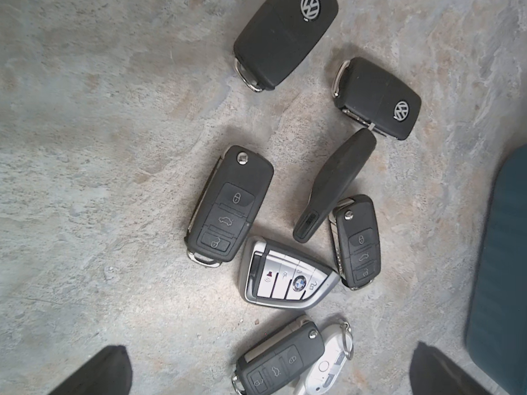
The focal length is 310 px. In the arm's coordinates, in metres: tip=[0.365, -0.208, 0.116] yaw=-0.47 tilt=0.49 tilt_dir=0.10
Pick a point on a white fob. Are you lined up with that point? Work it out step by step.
White fob: at (317, 380)
Going straight down, the gripper lands at: (210, 247)
Offset right in the picture ≈ 0.079 m
Offset up in the picture ≈ -0.118 m
Picture right, in the arm's axes = (cos(yaw), sin(yaw)) = (cos(-0.47), sin(-0.47)) = (0.892, -0.453)
Picture up, in the arm's axes = (-sin(yaw), cos(yaw)) = (0.453, 0.892)
Move = offset right · picture right + offset up · picture up = 0.079 · (0.892, -0.453) + (-0.118) · (0.453, 0.892) = (0.017, -0.141) m
Target = tip + move = (0.365, -0.208) + (0.017, -0.141) = (0.382, -0.349) m
Length of the move = √(0.017² + (-0.141)²) = 0.142 m
Lined up (within 0.02 m)? 0.142 ≥ 0.02, so no
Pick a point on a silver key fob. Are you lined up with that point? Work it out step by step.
Silver key fob: at (284, 279)
Going straight down, the gripper lands at: (210, 247)
Offset right in the picture ≈ 0.048 m
Offset up in the picture ≈ -0.031 m
Picture right, in the arm's axes = (cos(yaw), sin(yaw)) = (cos(-0.47), sin(-0.47)) = (0.892, -0.453)
Picture up, in the arm's axes = (-sin(yaw), cos(yaw)) = (0.453, 0.892)
Move = offset right · picture right + offset up · picture up = 0.048 · (0.892, -0.453) + (-0.031) · (0.453, 0.892) = (0.029, -0.049) m
Target = tip + move = (0.365, -0.208) + (0.029, -0.049) = (0.394, -0.257) m
Length of the move = √(0.029² + (-0.049)²) = 0.057 m
Lined up (within 0.02 m)? 0.057 ≥ 0.02, so no
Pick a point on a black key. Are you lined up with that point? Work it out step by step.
Black key: at (293, 17)
Going straight down, the gripper lands at: (210, 247)
Offset right in the picture ≈ 0.048 m
Offset up in the picture ≈ 0.115 m
Picture right, in the arm's axes = (cos(yaw), sin(yaw)) = (cos(-0.47), sin(-0.47)) = (0.892, -0.453)
Picture up, in the arm's axes = (-sin(yaw), cos(yaw)) = (0.453, 0.892)
Move = offset right · picture right + offset up · picture up = 0.048 · (0.892, -0.453) + 0.115 · (0.453, 0.892) = (0.095, 0.081) m
Target = tip + move = (0.365, -0.208) + (0.095, 0.081) = (0.460, -0.127) m
Length of the move = √(0.095² + 0.081²) = 0.125 m
Lined up (within 0.02 m)? 0.125 ≥ 0.02, so no
